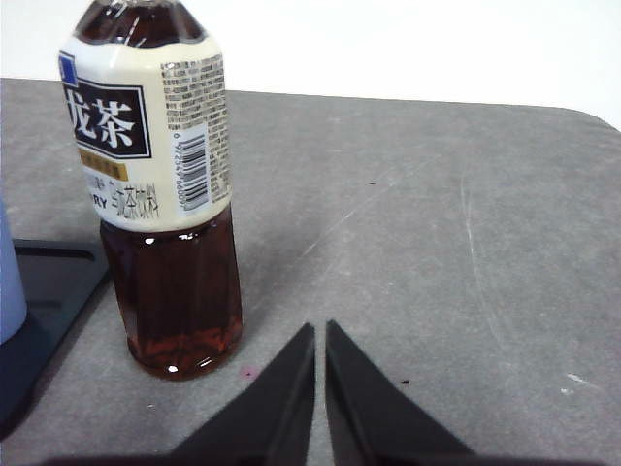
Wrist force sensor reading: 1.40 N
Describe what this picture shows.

A bottle of dark tea with a cream label stands on a grey surface, with a blue object and a dark tray-like item at the left edge and the dark gripper at the bottom.

Given the dark bottle at (164, 183) and the tray at (49, 282), return the one farther from the camera.

The tray

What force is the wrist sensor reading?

1.40 N

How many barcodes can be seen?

One barcode

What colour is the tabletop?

The tabletop is grey.

